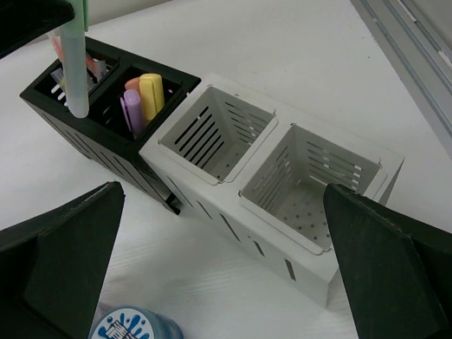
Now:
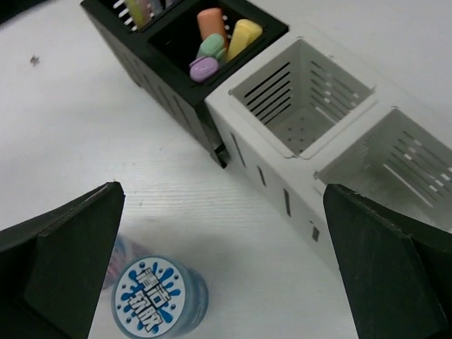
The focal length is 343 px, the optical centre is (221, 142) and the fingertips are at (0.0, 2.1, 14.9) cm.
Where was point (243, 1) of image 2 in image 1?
[160, 65]
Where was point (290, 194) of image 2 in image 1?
[226, 217]
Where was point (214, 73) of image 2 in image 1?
[143, 129]
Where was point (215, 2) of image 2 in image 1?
[137, 71]
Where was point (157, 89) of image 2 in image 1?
[101, 155]
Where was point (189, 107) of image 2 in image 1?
[127, 163]
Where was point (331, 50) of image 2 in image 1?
[235, 90]
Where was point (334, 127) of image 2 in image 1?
[248, 151]
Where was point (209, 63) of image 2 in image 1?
[138, 121]
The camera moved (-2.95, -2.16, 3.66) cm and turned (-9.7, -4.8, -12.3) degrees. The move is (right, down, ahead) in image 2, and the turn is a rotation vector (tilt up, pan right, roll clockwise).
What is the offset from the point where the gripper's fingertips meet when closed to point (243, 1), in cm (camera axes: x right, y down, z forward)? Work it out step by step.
Match in image 1: (160, 65)
Lens distortion: small
Without the rotation = (160, 65) rotated by (9.7, 4.8, 12.3) degrees = (211, -6)
Disparity in x = 211 - 243 = -32 px
Pixels from centre = 211 - 221 = -10 px
Depth = (focal length · move right - pixels from centre · move ahead) / disparity = (343 · (-2.95) - (-10) · 3.66) / (-32) = (-1011.85 - (-36.6)) / (-32) = -975.25 / (-32) = 30.5 cm
Right of the camera = (x - centre x) · depth / focal length = (243 - 221) · 30.5 / 343 = 2.0 cm
Down from the camera = (y - centre y) · depth / focal length = (1 - 142) · 30.5 / 343 = -12.5 cm
Offset = (right, down, depth) - fingertips = (2.0, -12.5, 30.5) - (0.0, 2.1, 14.9) = (2.0, -14.6, 15.6) cm
Between the fingers? no
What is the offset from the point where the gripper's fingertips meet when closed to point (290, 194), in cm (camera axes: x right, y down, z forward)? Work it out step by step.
Match in image 1: (226, 217)
Lens distortion: small
Without the rotation = (226, 217) rotated by (9.7, 4.8, 12.3) degrees = (245, 161)
Disparity in x = 245 - 290 = -45 px
Pixels from centre = 245 - 221 = 24 px
Depth = (focal length · move right - pixels from centre · move ahead) / disparity = (343 · (-2.95) - 24 · 3.66) / (-45) = (-1011.85 - 87.84) / (-45) = -1099.69 / (-45) = 24.4 cm
Right of the camera = (x - centre x) · depth / focal length = (290 - 221) · 24.4 / 343 = 4.9 cm
Down from the camera = (y - centre y) · depth / focal length = (194 - 142) · 24.4 / 343 = 3.7 cm
Offset = (right, down, depth) - fingertips = (4.9, 3.7, 24.4) - (0.0, 2.1, 14.9) = (4.9, 1.6, 9.5) cm
Between the fingers? no
